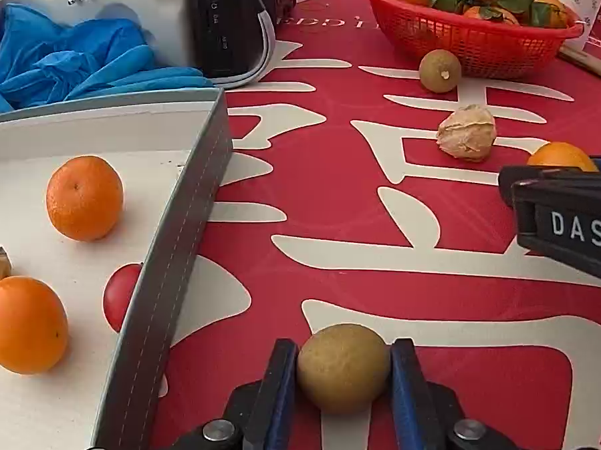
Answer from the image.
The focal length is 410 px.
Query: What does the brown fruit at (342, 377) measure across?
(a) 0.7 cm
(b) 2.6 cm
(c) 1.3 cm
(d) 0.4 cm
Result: b
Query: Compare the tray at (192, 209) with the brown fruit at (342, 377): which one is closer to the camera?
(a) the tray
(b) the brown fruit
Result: b
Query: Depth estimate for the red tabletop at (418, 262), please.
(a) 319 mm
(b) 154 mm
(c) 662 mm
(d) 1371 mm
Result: b
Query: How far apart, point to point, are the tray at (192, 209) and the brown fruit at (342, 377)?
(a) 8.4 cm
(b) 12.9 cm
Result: a
